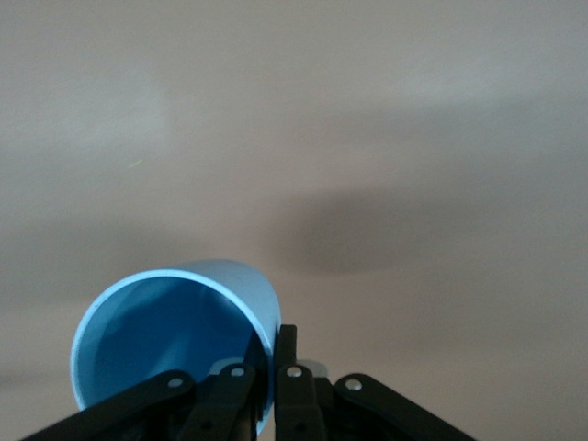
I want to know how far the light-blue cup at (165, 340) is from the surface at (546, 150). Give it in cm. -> approx. 36.9 cm
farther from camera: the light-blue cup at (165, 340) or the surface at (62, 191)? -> the surface at (62, 191)
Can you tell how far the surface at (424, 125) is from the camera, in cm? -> approx. 32.6 cm
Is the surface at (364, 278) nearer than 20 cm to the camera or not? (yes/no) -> no
